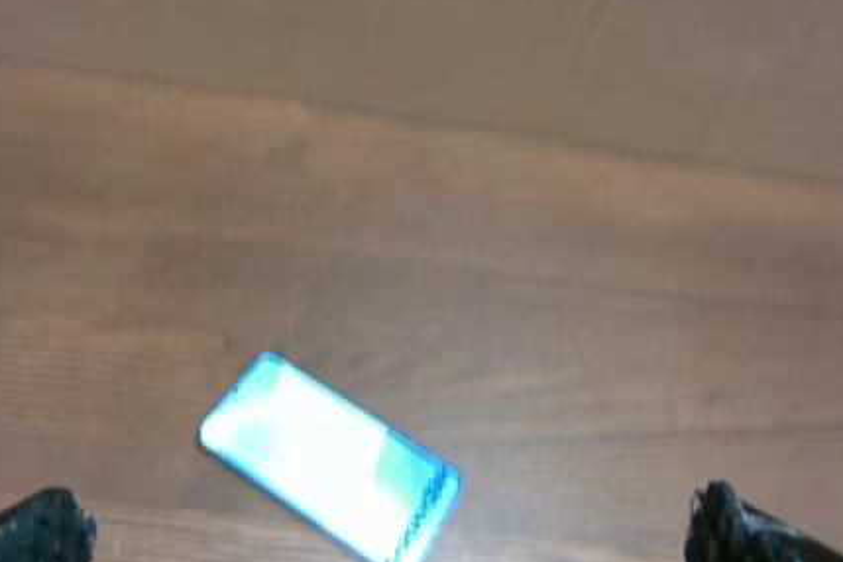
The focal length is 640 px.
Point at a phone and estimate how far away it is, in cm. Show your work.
Location: (319, 452)
Endpoints: (226, 393), (437, 534)
Size in the image = sqrt((437 - 226)^2 + (534 - 393)^2) = 254 px
Physical size ≈ 15.9 cm
Depth = focal length * physical size / size in the image = 640 * 15.9 / 254 = 40.1 cm
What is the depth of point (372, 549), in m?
0.374
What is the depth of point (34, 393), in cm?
40.5
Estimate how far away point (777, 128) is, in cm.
59.0
